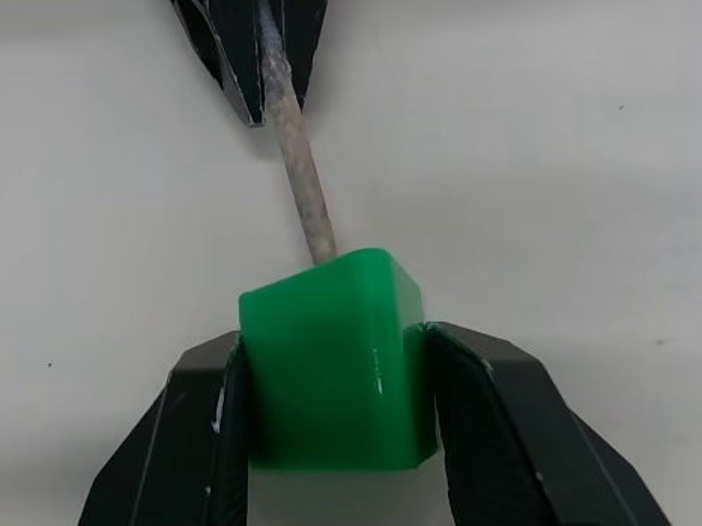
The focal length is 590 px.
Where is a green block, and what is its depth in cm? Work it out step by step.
Location: (334, 331)
Endpoints: (329, 261), (345, 469)
Apparent span = sqrt((345 - 329)^2 + (469 - 261)^2) = 209 px
True span: about 2.9 cm
Distance = focal length * true span / apparent span = 590 * 2.9 / 209 = 8.2 cm
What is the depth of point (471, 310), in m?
0.090
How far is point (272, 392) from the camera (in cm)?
8.6
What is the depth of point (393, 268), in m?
0.082
